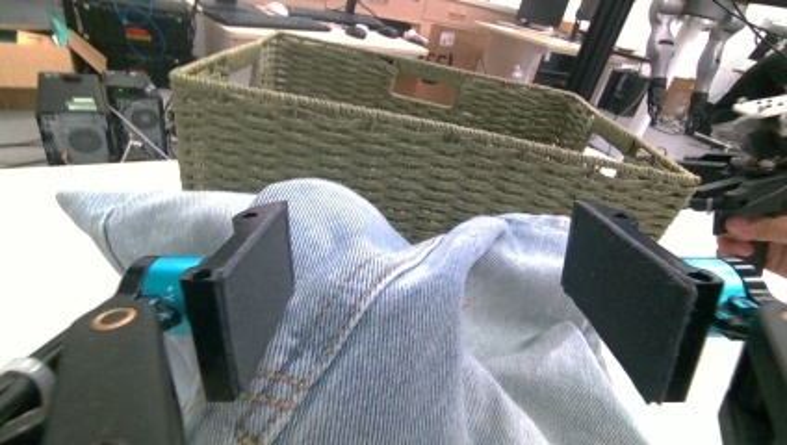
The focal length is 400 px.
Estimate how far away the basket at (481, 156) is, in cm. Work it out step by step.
True size: about 37.6 cm
Edges: (173, 98), (682, 207)
Size in pixels = sqrt((682 - 173)^2 + (207 - 98)^2) = 521 px
Depth = focal length * true size / size in pixels = 400 * 37.6 / 521 = 28.9 cm
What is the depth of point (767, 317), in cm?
6.3
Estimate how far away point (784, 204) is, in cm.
32.7
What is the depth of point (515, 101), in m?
0.505
